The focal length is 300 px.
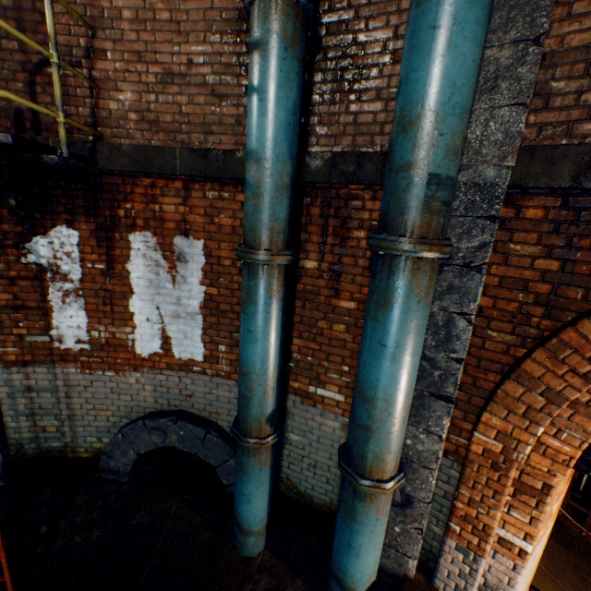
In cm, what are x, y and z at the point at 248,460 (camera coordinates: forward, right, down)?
(328, -52, 183)

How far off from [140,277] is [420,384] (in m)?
3.37

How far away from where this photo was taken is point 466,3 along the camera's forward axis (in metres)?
1.79

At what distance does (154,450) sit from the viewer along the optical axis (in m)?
4.19

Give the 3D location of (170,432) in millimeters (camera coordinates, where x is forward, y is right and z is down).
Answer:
(3934, -1666, 1825)

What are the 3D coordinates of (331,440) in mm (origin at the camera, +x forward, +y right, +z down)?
(3543, 426, 1733)

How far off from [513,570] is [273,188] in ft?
13.6

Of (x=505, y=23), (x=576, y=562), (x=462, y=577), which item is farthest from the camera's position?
(x=576, y=562)

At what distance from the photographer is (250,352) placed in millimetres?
2949

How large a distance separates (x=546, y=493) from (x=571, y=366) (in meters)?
1.23

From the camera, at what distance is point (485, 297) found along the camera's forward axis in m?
2.51

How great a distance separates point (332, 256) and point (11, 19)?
401 cm

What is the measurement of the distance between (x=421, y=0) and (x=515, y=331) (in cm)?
247

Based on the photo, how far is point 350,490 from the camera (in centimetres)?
286

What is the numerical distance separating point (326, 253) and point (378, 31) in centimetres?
194

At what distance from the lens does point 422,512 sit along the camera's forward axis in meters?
2.95

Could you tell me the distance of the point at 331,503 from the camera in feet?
12.2

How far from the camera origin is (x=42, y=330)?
379 cm

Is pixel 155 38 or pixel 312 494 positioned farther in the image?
pixel 312 494

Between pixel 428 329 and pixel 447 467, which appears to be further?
pixel 447 467

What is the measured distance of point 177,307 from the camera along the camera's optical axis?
3.71m

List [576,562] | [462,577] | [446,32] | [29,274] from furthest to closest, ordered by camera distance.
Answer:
[576,562]
[29,274]
[462,577]
[446,32]

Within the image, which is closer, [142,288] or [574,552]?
[142,288]
